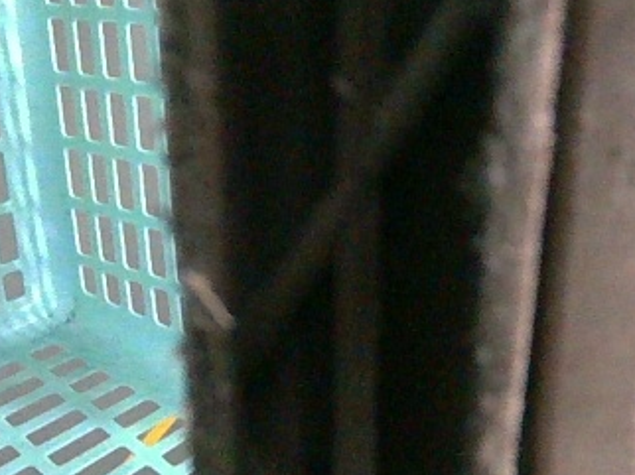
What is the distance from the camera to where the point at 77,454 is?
0.954ft

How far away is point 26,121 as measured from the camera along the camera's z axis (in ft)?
1.07

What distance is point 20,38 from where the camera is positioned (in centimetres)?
31.3

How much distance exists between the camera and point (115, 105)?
30.5 cm

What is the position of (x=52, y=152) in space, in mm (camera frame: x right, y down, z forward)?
(-112, -36, 332)

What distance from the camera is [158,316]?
1.075 feet

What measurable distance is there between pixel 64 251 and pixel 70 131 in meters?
0.06

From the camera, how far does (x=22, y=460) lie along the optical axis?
11.32 inches

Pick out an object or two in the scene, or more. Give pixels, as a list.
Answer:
- handle [488, 231]

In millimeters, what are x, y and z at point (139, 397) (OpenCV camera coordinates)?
(-72, 65, 319)

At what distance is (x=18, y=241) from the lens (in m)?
0.34

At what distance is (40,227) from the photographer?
34.5cm
